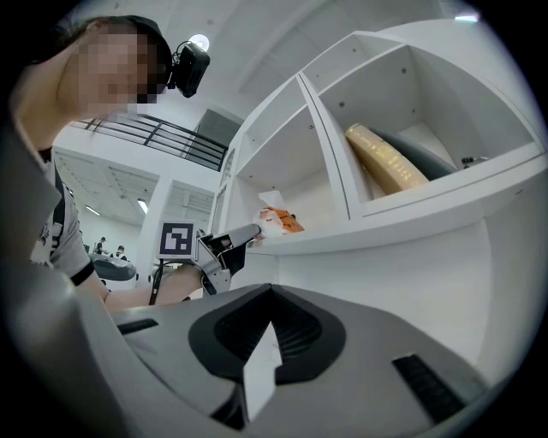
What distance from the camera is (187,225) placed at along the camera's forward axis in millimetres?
181

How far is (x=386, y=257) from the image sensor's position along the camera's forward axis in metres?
0.254

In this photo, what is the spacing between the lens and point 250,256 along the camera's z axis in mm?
473

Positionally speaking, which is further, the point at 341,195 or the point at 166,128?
the point at 166,128

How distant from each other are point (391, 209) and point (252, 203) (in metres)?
0.489

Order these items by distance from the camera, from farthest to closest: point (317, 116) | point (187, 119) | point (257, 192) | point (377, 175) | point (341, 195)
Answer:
point (187, 119) → point (257, 192) → point (377, 175) → point (317, 116) → point (341, 195)

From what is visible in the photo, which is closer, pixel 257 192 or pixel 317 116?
pixel 317 116

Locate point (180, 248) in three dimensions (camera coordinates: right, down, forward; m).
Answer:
(-0.139, 0.047, 0.164)

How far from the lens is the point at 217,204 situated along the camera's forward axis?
65.2cm

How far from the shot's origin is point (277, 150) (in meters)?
0.402

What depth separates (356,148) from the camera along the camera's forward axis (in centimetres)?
24.8

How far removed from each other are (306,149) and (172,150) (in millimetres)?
2497

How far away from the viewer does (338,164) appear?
163mm

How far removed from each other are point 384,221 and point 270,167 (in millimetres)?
438

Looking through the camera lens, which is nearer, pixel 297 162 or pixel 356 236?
pixel 356 236

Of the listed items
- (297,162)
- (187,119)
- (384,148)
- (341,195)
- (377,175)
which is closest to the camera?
(341,195)

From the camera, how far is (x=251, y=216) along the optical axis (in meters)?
0.523

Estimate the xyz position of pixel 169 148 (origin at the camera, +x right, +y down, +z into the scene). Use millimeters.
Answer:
(-1809, -1197, 1723)

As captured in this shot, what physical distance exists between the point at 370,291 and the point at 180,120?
348.4 cm

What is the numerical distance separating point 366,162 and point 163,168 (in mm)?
2243

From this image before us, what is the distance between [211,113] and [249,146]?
3.102 meters

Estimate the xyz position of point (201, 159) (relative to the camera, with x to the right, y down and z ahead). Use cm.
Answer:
(-131.7, -104.9, 205.4)

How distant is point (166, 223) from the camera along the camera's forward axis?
0.554ft
